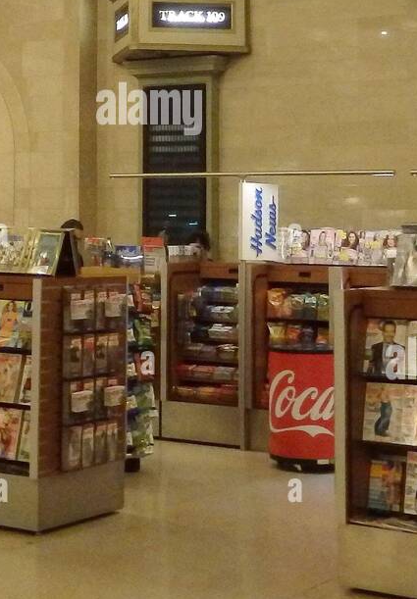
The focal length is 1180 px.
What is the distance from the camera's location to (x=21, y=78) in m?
12.3

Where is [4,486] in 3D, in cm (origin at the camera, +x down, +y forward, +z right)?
(102, 657, -112)

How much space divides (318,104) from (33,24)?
10.8 ft

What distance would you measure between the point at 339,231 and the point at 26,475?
159 inches

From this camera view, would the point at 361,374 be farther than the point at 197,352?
No

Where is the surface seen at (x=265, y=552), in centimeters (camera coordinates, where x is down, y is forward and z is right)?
(129, 632, 29)

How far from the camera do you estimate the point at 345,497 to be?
18.4 ft

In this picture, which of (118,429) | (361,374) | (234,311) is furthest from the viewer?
(234,311)

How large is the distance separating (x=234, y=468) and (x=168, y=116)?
434cm

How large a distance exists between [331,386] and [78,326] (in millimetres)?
2482

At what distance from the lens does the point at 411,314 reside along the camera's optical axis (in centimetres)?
565

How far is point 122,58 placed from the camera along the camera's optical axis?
38.2ft

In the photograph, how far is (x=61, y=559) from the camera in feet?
19.9

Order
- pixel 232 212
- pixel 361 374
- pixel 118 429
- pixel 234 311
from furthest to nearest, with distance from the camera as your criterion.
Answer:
pixel 232 212
pixel 234 311
pixel 118 429
pixel 361 374

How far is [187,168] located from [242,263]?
256cm

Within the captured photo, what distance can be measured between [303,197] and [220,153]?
1020mm

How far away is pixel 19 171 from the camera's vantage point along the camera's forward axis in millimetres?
12250

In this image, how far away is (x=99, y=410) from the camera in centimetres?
690

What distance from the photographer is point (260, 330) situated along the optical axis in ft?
30.8

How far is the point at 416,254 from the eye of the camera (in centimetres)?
575

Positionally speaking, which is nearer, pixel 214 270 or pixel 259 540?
pixel 259 540

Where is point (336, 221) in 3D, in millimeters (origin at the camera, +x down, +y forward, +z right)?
(-728, 10941, 1176)
